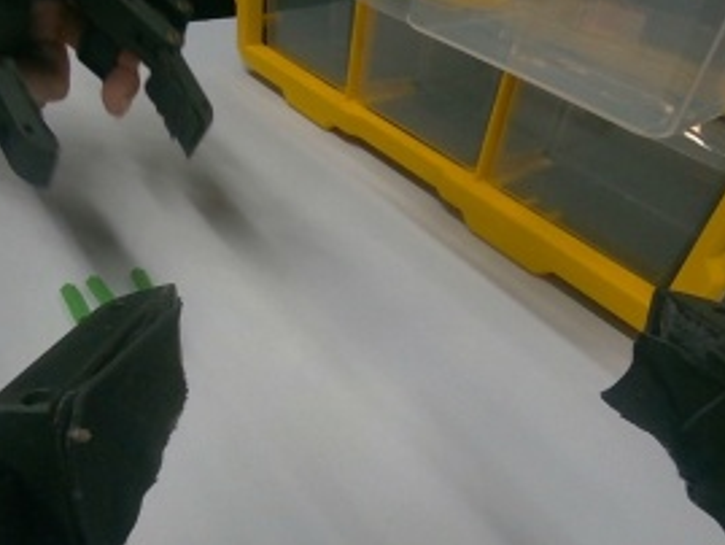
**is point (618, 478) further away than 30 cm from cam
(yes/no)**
No.

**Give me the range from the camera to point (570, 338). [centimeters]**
I'd estimate 27.9 cm.

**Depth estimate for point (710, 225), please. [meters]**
About 0.238 m.

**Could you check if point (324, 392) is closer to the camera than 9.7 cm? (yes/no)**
No.

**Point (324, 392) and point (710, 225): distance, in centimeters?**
It's about 16.9 cm.

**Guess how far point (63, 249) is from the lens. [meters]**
About 0.284 m from the camera.

